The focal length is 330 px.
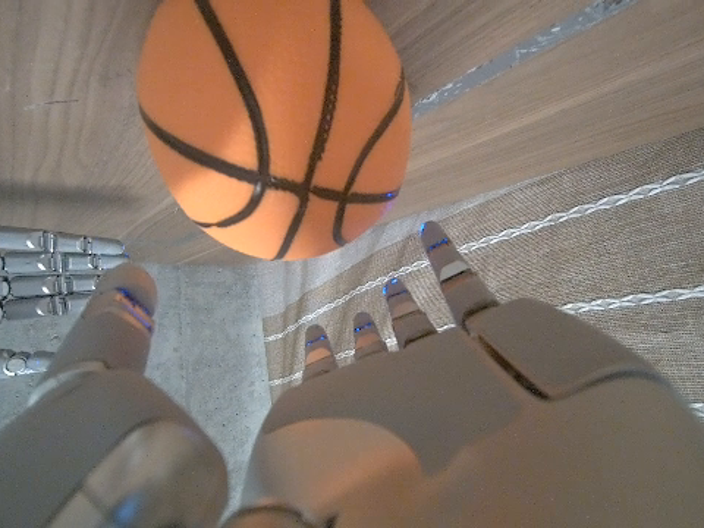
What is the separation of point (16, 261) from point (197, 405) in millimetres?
513

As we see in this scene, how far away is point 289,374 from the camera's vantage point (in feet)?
2.527

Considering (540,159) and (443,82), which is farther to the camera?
(540,159)

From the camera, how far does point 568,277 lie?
39.3 centimetres

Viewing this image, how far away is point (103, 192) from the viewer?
349mm

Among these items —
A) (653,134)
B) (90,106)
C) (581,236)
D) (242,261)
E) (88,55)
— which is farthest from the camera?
(242,261)

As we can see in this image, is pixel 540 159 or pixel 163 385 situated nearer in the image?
pixel 540 159

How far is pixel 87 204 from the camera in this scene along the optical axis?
374 mm

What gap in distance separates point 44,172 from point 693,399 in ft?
2.080

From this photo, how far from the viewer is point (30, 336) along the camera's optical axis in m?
0.557

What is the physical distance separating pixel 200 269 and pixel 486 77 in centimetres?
74.1

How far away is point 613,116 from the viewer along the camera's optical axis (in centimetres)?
28.6

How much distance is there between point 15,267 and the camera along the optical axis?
0.305m

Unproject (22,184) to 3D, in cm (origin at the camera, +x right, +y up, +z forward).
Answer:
(-30.4, 6.8, 31.4)

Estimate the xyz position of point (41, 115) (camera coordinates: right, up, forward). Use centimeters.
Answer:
(-20.2, 8.9, 22.3)

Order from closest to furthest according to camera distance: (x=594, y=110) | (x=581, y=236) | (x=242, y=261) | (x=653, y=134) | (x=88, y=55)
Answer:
(x=88, y=55) → (x=594, y=110) → (x=653, y=134) → (x=581, y=236) → (x=242, y=261)

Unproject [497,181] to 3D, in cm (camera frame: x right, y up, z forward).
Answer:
(19.0, 9.8, 42.4)

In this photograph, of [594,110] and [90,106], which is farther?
[594,110]

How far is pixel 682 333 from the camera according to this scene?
0.319 metres

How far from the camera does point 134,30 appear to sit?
0.546 feet

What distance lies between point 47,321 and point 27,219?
0.850 feet

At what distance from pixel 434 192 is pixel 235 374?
621 millimetres
